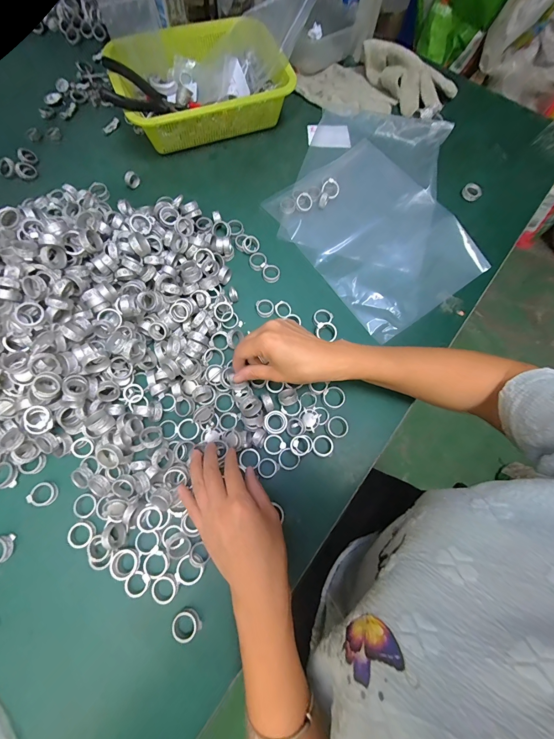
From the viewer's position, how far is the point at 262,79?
0.52 meters

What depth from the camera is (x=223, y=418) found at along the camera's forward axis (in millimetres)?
379

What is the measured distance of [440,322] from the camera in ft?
1.46

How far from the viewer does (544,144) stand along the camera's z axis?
1.839ft

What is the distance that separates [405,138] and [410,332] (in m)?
0.37

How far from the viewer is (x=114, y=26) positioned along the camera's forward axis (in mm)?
598

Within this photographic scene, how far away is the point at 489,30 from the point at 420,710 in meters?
1.84

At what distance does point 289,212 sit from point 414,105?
1.163 ft

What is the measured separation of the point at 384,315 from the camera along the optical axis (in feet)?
1.41

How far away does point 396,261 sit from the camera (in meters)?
0.46

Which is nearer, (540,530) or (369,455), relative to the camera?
(540,530)

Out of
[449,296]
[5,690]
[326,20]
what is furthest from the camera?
[326,20]

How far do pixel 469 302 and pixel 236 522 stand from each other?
432mm

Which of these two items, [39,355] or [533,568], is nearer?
[533,568]

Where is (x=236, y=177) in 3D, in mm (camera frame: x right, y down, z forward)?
(-67, -317, 510)

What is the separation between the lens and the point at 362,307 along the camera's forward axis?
1.435 ft

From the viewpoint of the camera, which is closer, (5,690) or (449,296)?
(5,690)

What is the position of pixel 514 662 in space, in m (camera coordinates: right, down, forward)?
(0.123, 0.152, 0.161)

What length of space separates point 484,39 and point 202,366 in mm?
1681

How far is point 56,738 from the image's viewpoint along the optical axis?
0.29 metres

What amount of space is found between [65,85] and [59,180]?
0.695ft

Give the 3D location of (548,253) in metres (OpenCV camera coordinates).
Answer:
(1.216, -0.517, 1.392)

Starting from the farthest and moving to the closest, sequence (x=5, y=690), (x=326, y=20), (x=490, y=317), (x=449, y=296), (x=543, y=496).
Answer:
(x=490, y=317) → (x=326, y=20) → (x=449, y=296) → (x=5, y=690) → (x=543, y=496)
